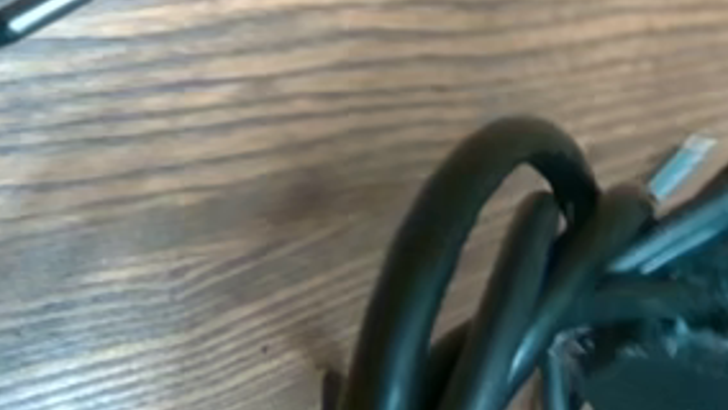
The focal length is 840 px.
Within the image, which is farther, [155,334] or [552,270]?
[155,334]

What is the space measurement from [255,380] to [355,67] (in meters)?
0.102

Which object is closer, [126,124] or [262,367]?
[126,124]

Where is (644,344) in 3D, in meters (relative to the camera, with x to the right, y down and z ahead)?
(0.034, 0.017, 0.101)

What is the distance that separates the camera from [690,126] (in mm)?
348

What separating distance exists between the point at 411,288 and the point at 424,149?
206mm

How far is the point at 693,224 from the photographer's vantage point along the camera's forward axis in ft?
0.342

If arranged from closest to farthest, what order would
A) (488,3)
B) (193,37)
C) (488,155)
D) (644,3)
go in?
(488,155)
(193,37)
(488,3)
(644,3)

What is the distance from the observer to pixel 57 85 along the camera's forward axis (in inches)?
8.34

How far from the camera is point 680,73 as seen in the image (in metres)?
0.339

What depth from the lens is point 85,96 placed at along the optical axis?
0.708 ft

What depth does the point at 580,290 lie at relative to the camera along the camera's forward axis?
0.316 feet

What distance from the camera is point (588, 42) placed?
30.8 cm

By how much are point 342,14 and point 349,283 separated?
0.085m

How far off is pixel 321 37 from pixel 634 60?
0.138 m

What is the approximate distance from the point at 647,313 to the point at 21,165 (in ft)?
0.543

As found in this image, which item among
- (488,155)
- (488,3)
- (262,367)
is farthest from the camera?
(488,3)

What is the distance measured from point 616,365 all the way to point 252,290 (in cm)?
16.1

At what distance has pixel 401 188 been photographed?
0.275 m

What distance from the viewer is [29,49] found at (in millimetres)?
207

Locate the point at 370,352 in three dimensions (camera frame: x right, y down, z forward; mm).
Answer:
(1, 12, 69)

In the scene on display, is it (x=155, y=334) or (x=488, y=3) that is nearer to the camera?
(x=155, y=334)

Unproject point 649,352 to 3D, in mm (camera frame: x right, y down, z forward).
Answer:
(35, 18, 101)
